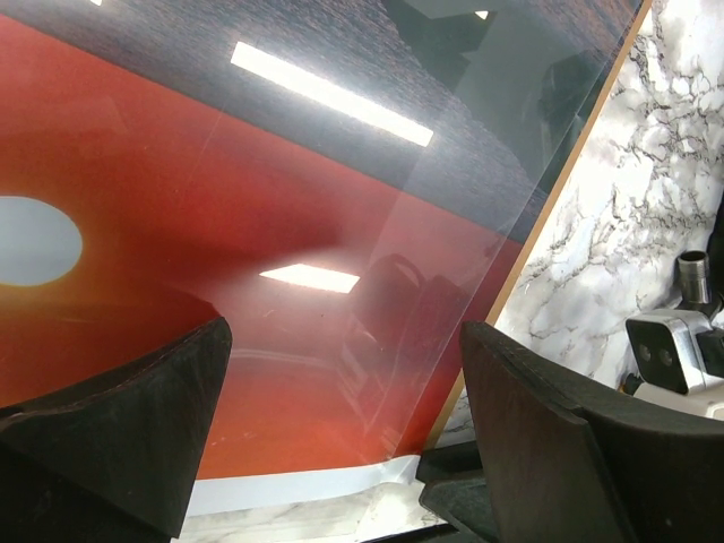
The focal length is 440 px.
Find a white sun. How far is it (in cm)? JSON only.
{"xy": [34, 240], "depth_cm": 11.3}
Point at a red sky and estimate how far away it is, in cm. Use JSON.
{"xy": [171, 192], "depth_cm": 12.6}
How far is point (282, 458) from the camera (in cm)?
19.2
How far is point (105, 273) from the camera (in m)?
0.125
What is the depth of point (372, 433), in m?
0.221
